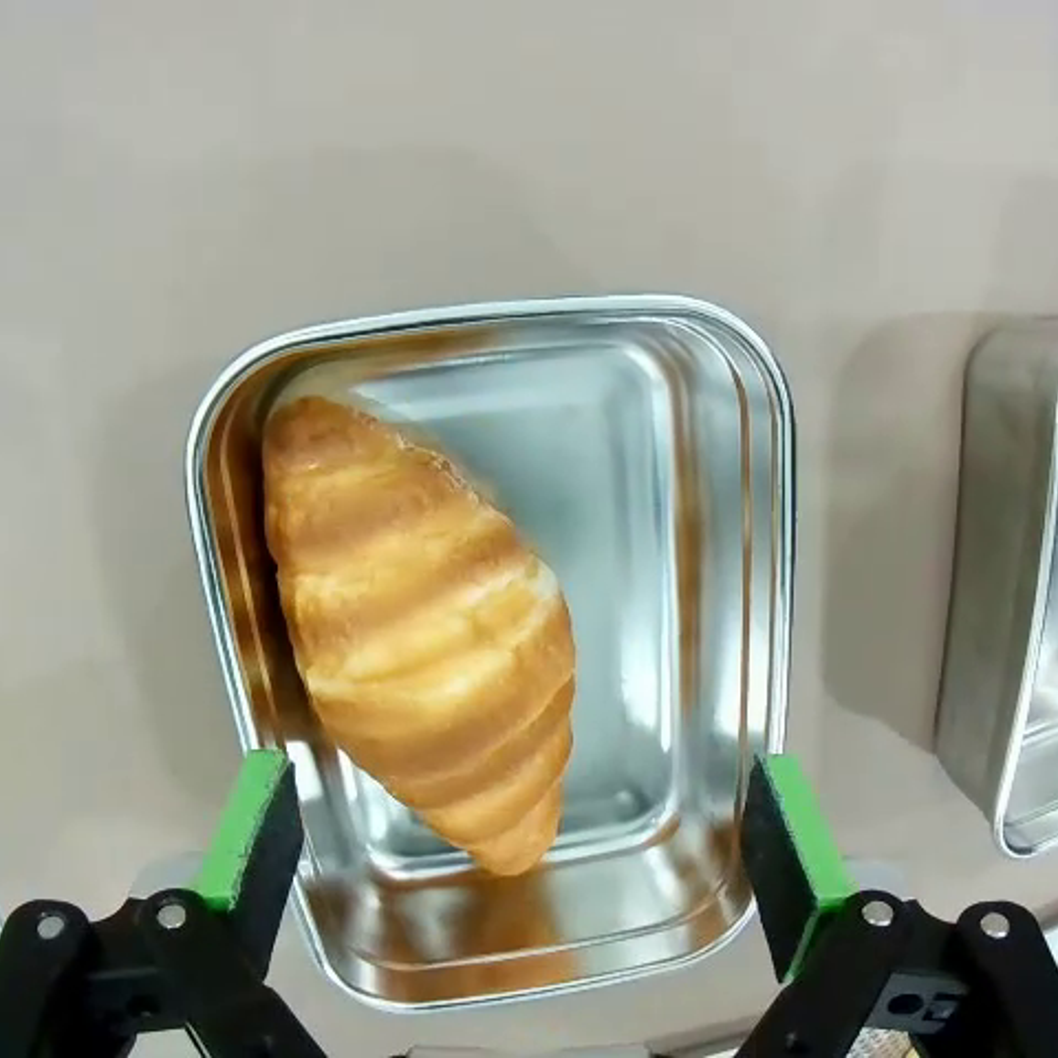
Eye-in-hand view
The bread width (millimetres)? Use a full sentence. The breadth of the bread is about 66 mm.
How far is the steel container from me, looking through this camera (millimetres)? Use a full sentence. In this image, the depth of the steel container is roughly 182 mm.
